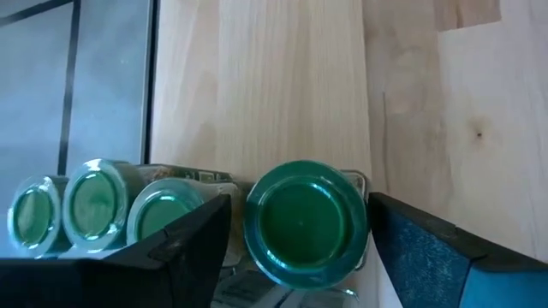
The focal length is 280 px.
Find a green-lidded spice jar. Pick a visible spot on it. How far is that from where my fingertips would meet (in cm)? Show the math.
Where the fingertips would meet: pixel (301, 204), depth ~ 11.0 cm
Green-lidded spice jar: pixel (306, 217), depth ~ 9.5 cm
Ahead = object depth - fingertip depth = 9.5 - 11.0 = -1.5 cm
Right of the fingertips ~ 0.0 cm
Down from the fingertips ~ 0.2 cm
Total distance = sqrt(ahead**2 + right**2 + down**2) = sqrt((-1.5)**2 + 0.0**2 + 0.2**2) = 1.5 cm
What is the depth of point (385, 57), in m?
0.241
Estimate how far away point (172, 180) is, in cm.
11.9
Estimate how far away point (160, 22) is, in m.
0.281
